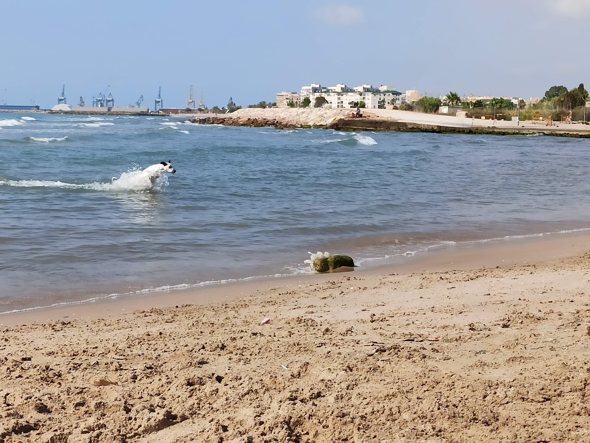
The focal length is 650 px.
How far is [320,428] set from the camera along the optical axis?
11.3ft

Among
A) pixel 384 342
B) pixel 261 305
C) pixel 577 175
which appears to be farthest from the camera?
pixel 577 175

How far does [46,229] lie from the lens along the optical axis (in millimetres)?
11068

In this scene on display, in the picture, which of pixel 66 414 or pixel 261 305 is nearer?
pixel 66 414

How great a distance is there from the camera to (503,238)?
1130 cm

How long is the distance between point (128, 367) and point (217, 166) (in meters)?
21.9

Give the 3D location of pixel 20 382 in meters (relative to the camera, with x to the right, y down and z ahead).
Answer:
(-1.73, 1.02, 4.05)

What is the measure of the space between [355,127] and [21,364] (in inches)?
2756

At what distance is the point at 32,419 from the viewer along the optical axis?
3.53 meters

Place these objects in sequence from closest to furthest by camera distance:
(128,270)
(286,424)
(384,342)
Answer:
(286,424) < (384,342) < (128,270)

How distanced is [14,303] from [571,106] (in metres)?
76.9

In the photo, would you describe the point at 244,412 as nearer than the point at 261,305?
Yes

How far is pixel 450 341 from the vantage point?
4811mm

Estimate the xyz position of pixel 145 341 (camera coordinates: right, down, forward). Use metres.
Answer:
(-1.16, 0.93, 5.04)

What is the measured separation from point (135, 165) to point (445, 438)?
2357 cm

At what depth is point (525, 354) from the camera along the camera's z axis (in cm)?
443

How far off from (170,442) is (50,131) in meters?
55.4

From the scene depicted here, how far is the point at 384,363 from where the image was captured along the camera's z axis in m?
4.30

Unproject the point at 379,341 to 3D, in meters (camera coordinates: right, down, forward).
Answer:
(0.63, 0.89, 4.85)

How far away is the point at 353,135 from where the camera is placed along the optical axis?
57.2 meters

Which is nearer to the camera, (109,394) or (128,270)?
(109,394)

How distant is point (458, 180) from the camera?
69.6 ft

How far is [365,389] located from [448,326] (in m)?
1.61
